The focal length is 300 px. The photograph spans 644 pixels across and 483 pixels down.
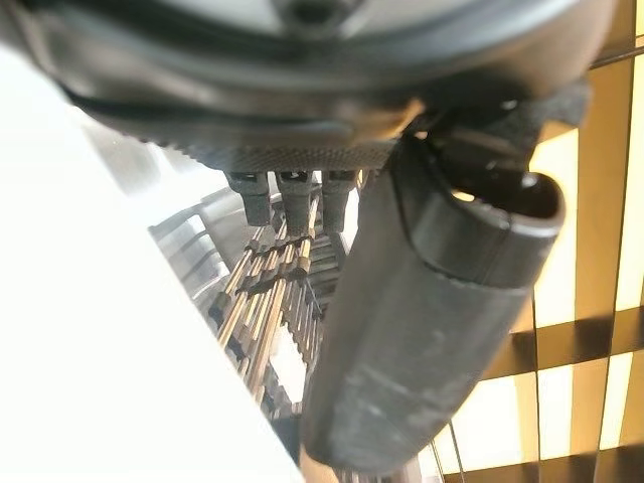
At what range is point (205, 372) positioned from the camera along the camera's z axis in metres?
0.077

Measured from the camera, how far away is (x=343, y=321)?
0.066m

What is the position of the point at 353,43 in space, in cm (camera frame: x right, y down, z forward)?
(0.3, -2.9, 4.2)

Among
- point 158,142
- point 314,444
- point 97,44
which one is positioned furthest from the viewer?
point 314,444

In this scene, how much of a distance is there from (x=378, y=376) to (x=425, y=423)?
1.7 cm

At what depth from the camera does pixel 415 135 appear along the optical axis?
0.055m

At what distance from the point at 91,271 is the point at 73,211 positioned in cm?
1.3

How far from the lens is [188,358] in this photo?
2.89 inches

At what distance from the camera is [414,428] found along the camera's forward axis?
70 mm

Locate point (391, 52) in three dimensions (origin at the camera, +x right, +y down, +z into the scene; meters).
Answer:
(0.008, -0.028, 0.042)

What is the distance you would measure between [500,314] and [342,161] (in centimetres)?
5.6

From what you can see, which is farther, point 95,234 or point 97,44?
point 95,234

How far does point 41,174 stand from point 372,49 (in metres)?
0.067

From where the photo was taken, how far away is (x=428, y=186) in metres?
0.046

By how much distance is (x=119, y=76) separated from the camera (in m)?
0.046

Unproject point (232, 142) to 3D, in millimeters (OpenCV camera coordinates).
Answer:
(-20, -22, 60)

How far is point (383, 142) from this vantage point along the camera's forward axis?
0.074m

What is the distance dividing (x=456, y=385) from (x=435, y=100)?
0.173 ft

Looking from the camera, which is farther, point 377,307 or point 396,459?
point 396,459

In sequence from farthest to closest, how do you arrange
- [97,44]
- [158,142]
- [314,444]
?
[314,444]
[158,142]
[97,44]

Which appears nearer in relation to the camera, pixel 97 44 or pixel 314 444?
pixel 97 44

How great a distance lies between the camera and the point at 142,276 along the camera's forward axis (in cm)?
7.0

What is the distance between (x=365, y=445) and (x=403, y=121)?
0.074 meters
